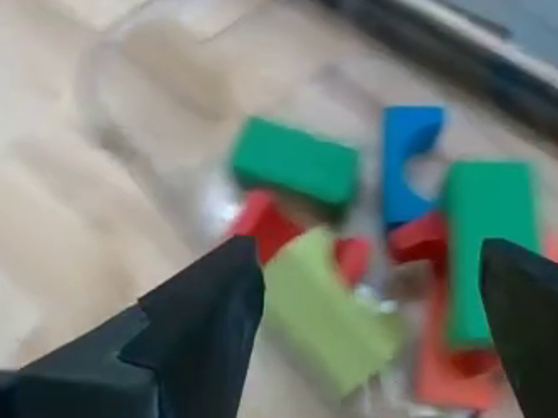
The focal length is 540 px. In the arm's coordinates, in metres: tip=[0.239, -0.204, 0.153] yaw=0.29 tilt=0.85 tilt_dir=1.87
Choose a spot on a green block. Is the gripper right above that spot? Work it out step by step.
Green block: pixel (341, 335)
Spot straight below the gripper: (354, 355)
Offset right in the image ≈ -0.005 m
Offset up in the image ≈ 0.008 m
Image right, in the arm's axes = (cos(yaw), sin(yaw)) = (cos(0.29), sin(0.29)) = (0.958, 0.286)
Image up, in the arm's axes = (-sin(yaw), cos(yaw)) = (-0.286, 0.958)
Move = offset right × image right + offset up × image up = -0.005 × (0.958, 0.286) + 0.008 × (-0.286, 0.958) = (-0.007, 0.006) m
Target = tip + move = (0.239, -0.204) + (-0.007, 0.006) = (0.232, -0.198) m
Distance to move = √((-0.007)² + 0.006²) = 0.009 m
Lined up (within 0.02 m)? 0.009 < 0.02, so yes
